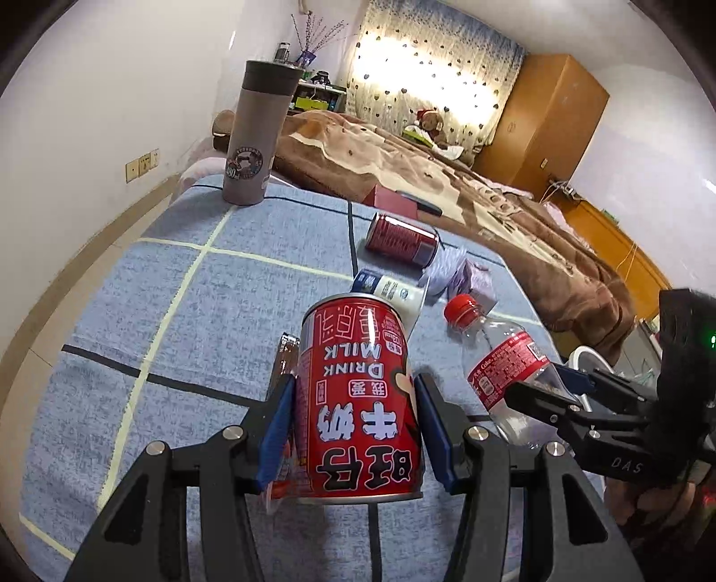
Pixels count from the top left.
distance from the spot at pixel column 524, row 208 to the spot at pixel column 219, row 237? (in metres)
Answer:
Just about 1.830 m.
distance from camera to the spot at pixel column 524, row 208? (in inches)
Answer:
The depth is 57.7 in.
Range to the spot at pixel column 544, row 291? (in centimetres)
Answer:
Approximately 68.0 cm.
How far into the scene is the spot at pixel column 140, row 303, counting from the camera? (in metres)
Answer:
About 0.180 m from the camera.
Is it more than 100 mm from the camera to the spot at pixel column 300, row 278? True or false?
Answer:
true
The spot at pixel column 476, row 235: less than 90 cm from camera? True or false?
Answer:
true
